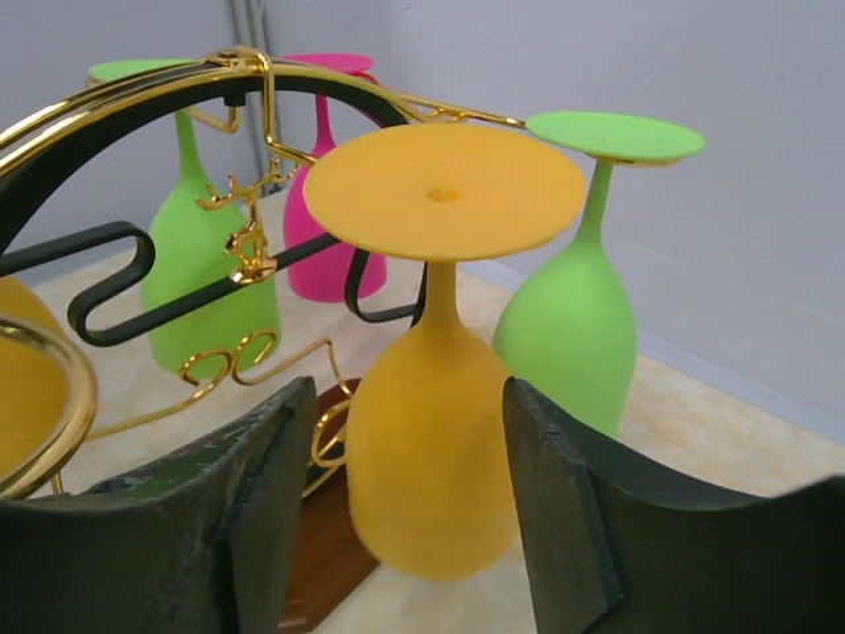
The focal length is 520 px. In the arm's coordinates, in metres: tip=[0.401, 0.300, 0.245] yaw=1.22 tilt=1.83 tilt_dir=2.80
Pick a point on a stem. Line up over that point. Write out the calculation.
Stem: at (597, 197)
Going straight down, the gripper lands at: (409, 391)
Gap right in the picture ≈ 0.085 m
Gap up in the picture ≈ 0.116 m
Picture right, in the arm's axes = (cos(yaw), sin(yaw)) = (cos(1.22), sin(1.22)) = (0.344, 0.939)
Picture up, in the arm's axes = (-sin(yaw), cos(yaw)) = (-0.939, 0.344)
Move = gap right × picture right + gap up × picture up = 0.085 × (0.344, 0.939) + 0.116 × (-0.939, 0.344) = (-0.080, 0.120) m
Goal = tip + move = (0.401, 0.300) + (-0.080, 0.120) = (0.321, 0.420) m
Length of the move = √((-0.080)² + 0.120²) = 0.144 m
Already lined up (within 0.02 m)? 0.144 ≥ 0.02, so no
